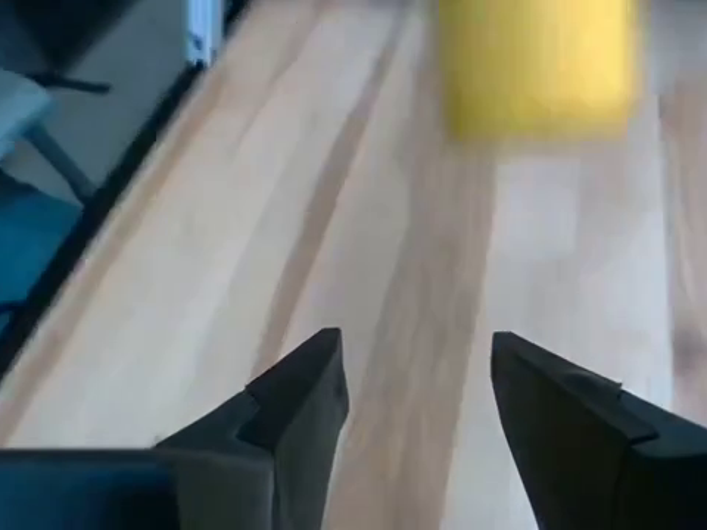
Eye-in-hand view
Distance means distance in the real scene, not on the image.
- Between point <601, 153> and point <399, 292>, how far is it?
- Somewhere around 5.8 in.
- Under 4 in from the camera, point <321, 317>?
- no
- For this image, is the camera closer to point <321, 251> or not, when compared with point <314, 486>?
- no
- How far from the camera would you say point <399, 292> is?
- Somewhere near 9.6 in.
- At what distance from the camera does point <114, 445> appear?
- About 8.9 in from the camera.
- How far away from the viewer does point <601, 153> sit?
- About 10.7 in.
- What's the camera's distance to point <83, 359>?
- That's 10.1 in.
